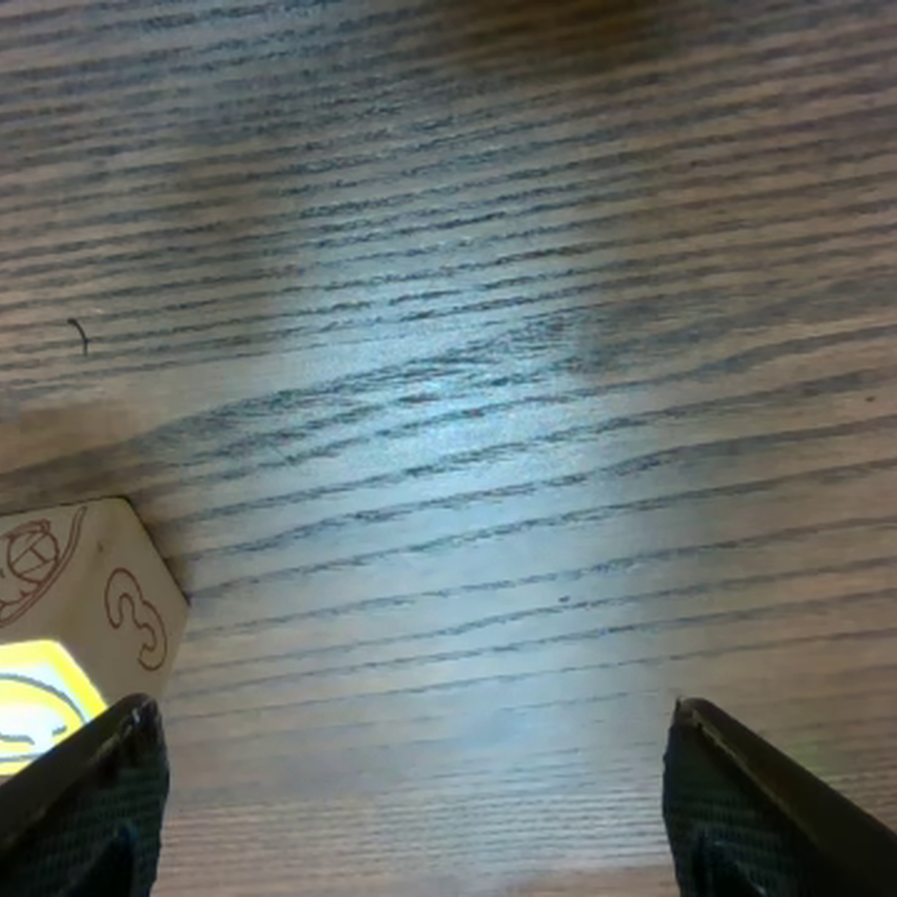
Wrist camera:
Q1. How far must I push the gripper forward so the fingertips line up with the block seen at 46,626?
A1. Approx. 1.9 cm

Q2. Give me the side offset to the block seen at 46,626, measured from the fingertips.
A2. Left 5.1 cm

